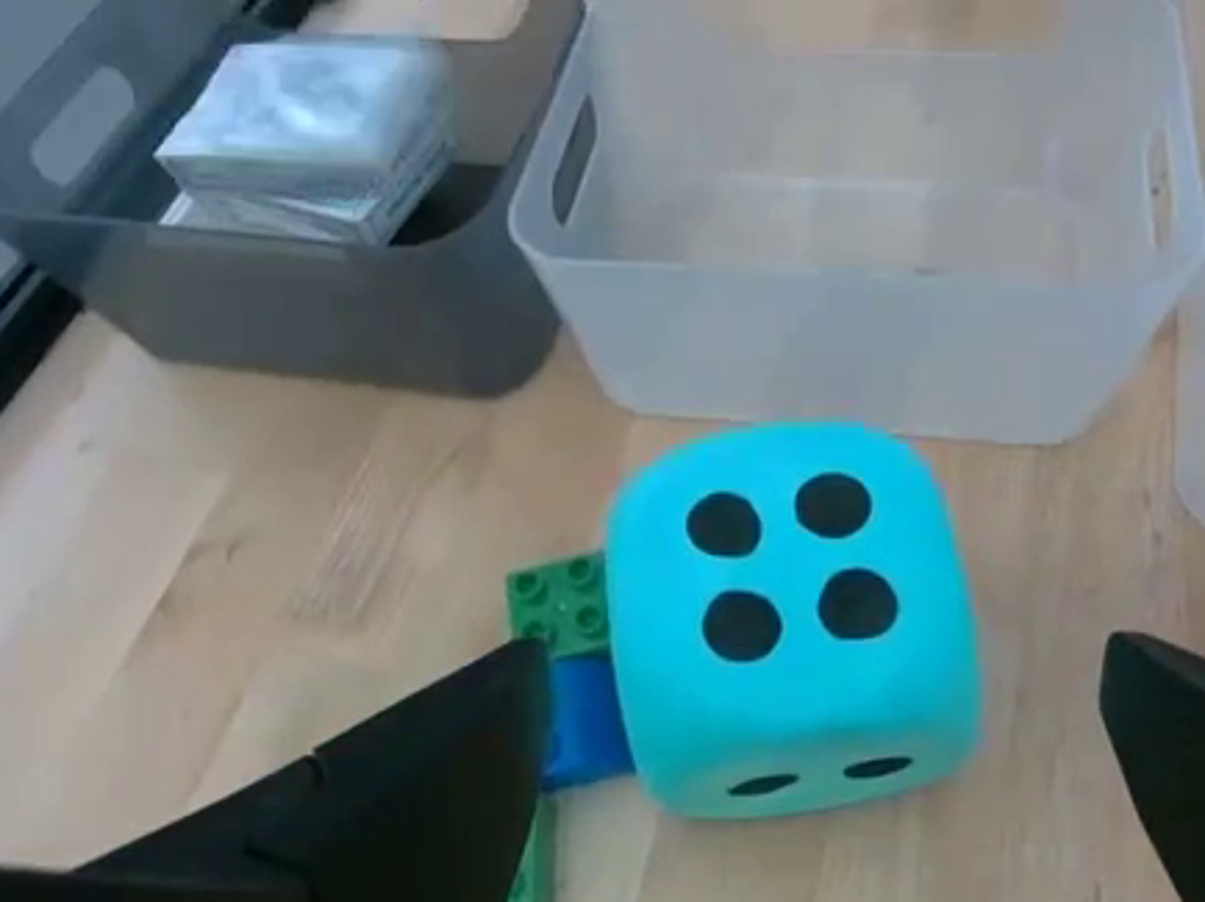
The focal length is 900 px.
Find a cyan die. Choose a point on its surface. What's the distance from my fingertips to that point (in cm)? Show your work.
Where the fingertips would meet: at (820, 666), depth: about 11.0 cm
Cyan die: at (787, 653), depth: about 19.2 cm
Forward = object depth - fingertip depth = 19.2 - 11.0 = 8.2 cm
Right of the fingertips: about 0.0 cm
Down from the fingertips: about 1.2 cm
Total distance = sqrt(forward^2 + right^2 + down^2) = sqrt(8.2^2 + 0.0^2 + 1.2^2) = 8.3 cm
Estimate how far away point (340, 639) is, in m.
0.292
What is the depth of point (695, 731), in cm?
19.1
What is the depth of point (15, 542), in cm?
32.2
